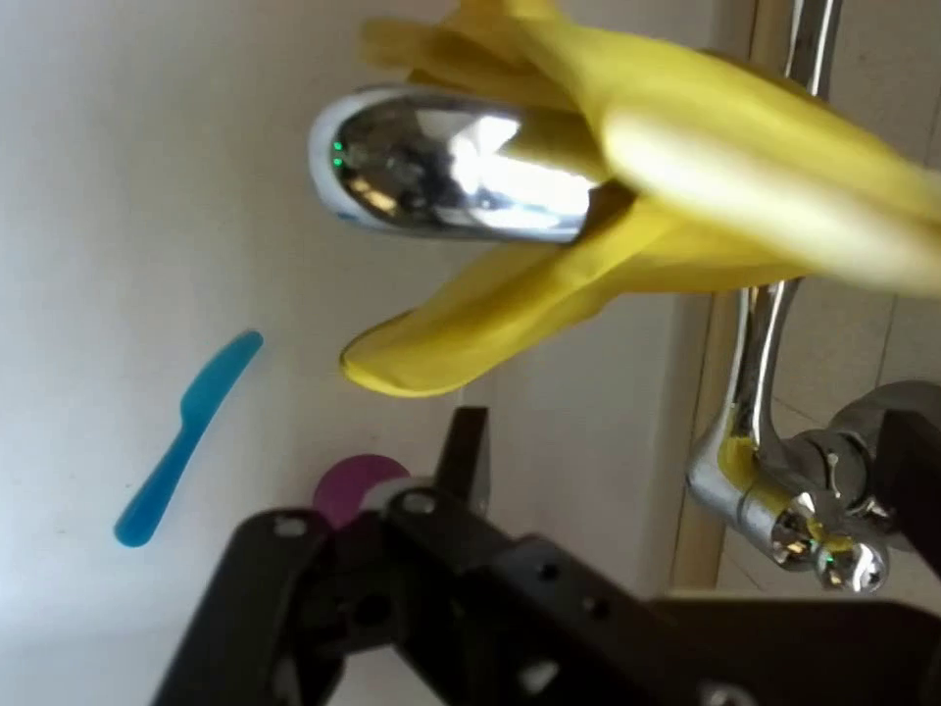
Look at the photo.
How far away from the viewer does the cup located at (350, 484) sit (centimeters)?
approximately 51.1cm

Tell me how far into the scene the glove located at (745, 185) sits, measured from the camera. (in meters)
approximately 0.132m

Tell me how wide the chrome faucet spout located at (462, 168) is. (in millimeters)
approximately 27mm

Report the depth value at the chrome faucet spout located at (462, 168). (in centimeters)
approximately 13.6cm

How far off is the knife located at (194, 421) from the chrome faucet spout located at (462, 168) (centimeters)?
approximately 43.2cm

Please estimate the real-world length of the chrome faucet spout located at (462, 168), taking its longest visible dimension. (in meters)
approximately 0.056m

